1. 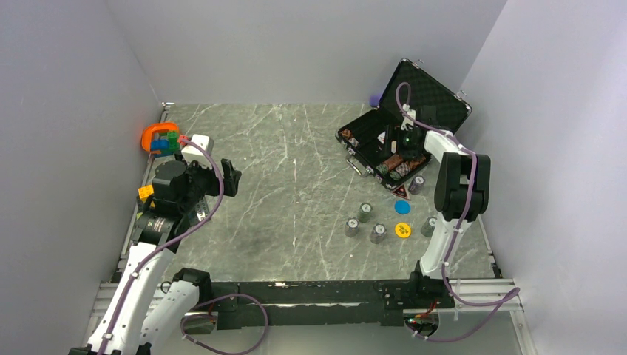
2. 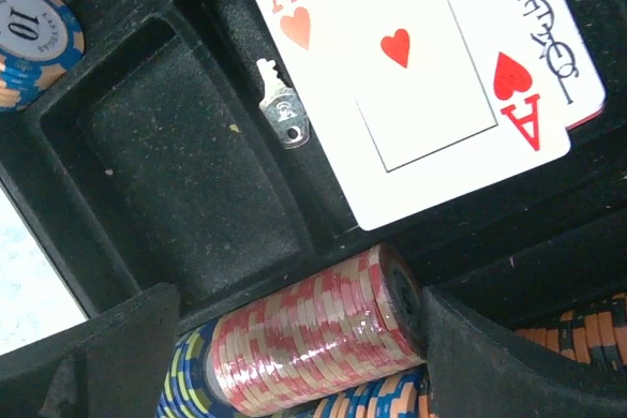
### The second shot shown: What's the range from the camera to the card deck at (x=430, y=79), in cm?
Close to 12.9 cm.

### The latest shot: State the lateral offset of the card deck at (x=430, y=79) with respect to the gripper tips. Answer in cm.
For the card deck at (x=430, y=79): 3.8 cm right.

